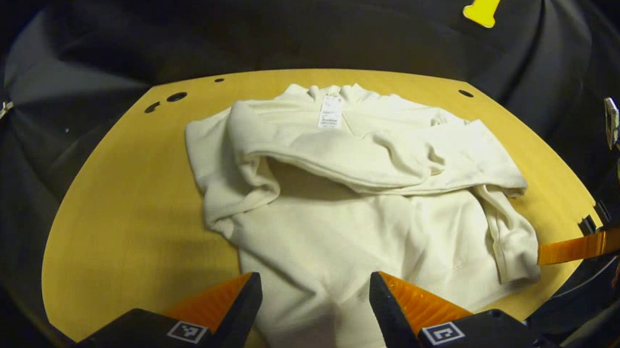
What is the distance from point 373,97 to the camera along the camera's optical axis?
0.435 meters

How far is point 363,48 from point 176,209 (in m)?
0.612

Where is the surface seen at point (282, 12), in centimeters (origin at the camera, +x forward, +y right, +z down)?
(41.6, -6.8, -43.0)

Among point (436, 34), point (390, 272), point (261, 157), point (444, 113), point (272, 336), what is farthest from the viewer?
point (436, 34)

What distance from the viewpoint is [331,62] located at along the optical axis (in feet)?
1.881

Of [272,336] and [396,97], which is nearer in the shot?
[272,336]

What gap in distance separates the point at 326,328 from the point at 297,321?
23 millimetres

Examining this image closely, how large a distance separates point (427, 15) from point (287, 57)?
42.9 centimetres

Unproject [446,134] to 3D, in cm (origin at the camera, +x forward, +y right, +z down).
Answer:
(32.2, 21.9, -7.3)

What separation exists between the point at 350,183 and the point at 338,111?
0.223 metres

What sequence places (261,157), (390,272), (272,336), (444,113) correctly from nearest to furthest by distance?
(272,336) < (390,272) < (261,157) < (444,113)

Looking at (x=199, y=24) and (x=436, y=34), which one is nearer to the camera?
(x=199, y=24)

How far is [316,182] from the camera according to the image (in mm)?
247

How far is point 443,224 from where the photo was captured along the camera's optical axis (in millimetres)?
207

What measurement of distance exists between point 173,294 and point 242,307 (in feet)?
0.411

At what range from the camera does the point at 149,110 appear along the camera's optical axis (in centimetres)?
43.3

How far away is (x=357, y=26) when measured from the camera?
1.555ft

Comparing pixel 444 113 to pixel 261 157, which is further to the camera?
pixel 444 113

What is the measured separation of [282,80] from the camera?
0.525 m

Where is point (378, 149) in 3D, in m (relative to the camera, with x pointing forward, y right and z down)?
(0.250, 0.076, -0.032)

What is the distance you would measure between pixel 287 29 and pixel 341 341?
2.116 feet

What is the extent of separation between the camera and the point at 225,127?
0.322 m

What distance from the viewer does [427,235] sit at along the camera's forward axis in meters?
0.193
